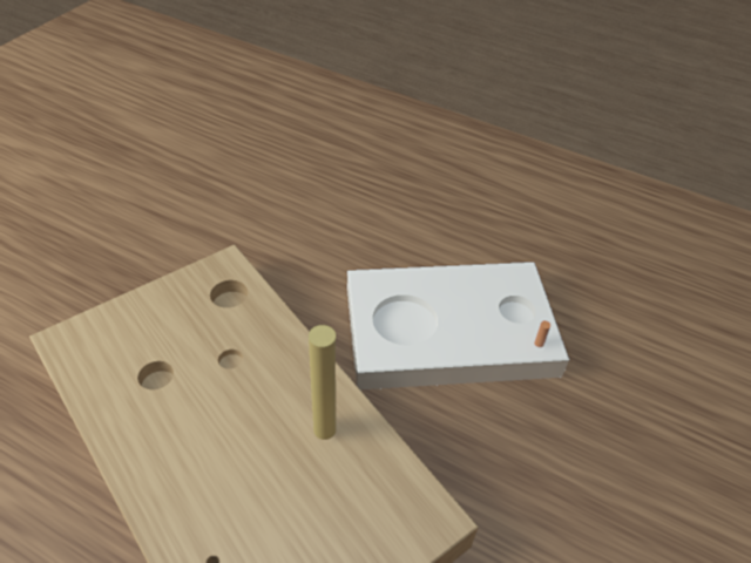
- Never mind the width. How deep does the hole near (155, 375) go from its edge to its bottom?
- 0.7 cm
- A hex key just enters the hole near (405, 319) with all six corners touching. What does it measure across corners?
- 2.8 cm
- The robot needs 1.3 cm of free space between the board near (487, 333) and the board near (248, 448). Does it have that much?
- No
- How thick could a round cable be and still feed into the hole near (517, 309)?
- 1.6 cm
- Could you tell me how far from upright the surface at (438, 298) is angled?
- 90°
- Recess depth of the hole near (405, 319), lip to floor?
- 0.4 cm
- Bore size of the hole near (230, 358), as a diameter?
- 1.0 cm
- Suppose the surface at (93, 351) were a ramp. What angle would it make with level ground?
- 0°
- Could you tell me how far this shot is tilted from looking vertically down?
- 43°
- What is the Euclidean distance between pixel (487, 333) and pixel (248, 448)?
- 10.9 cm
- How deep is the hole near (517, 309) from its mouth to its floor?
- 0.5 cm
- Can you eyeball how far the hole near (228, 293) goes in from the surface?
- 0.8 cm
